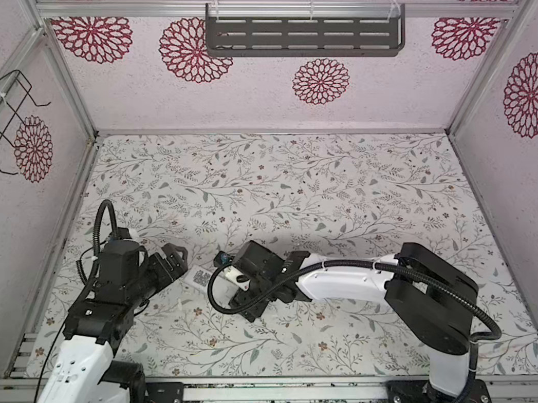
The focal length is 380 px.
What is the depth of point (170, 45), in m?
1.047
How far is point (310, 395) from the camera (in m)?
0.776
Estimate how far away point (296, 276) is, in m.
0.635
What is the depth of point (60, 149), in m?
1.106
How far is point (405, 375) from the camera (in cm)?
79.1
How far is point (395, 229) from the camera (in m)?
1.011
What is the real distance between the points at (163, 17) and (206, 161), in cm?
41.8
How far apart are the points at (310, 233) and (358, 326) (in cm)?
25.1
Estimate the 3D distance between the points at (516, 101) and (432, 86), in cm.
22.8
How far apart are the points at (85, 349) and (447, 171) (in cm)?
103.9
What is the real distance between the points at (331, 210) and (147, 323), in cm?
54.3
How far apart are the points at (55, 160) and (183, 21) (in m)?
0.525
